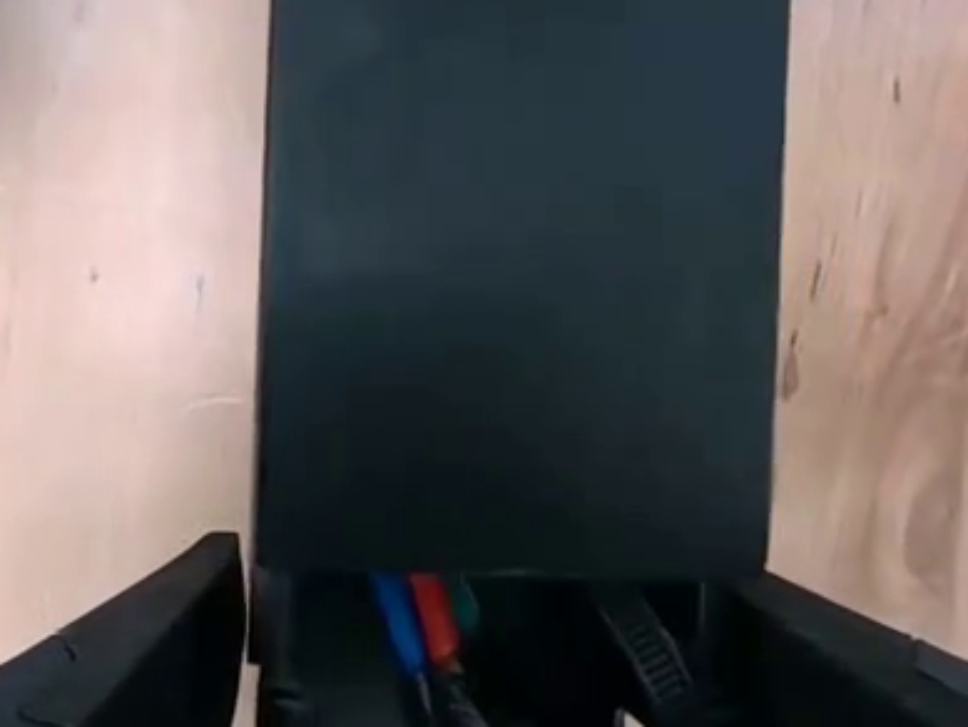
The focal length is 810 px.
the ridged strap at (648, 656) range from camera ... 88 millimeters
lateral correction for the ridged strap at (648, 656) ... Right: 18 millimeters
